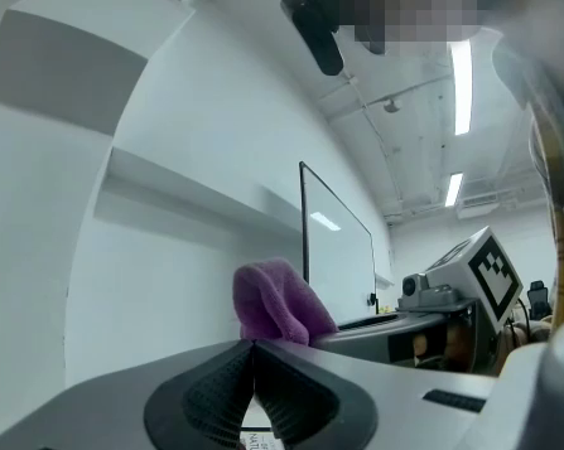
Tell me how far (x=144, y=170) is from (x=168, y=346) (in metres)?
0.57

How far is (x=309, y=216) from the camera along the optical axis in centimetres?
77.4

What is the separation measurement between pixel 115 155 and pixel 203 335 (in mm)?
659

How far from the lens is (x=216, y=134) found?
665mm

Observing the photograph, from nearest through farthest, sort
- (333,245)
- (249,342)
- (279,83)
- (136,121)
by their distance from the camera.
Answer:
(249,342) < (136,121) < (333,245) < (279,83)

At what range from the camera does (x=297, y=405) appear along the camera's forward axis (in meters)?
0.06

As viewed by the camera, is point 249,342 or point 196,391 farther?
point 249,342

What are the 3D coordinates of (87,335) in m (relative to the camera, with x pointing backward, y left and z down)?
(-0.298, 0.517, 0.290)

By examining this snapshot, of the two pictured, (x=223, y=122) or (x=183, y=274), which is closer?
(x=183, y=274)

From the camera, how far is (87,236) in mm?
368

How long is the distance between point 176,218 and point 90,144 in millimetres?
367

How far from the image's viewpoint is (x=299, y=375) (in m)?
0.07

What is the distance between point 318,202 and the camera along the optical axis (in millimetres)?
874

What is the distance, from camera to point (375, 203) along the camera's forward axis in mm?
3751

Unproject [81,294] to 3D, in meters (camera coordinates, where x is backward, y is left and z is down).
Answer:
(-0.319, 0.531, 0.173)

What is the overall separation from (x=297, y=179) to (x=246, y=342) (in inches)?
41.94

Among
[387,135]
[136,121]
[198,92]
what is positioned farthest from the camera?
[387,135]

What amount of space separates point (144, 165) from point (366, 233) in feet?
5.13

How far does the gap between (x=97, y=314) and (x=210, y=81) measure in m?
0.98

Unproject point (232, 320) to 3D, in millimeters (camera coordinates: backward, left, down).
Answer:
(-703, 197, 396)

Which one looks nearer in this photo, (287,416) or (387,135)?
(287,416)

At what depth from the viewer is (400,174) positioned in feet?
10.71

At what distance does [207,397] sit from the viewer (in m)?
0.06
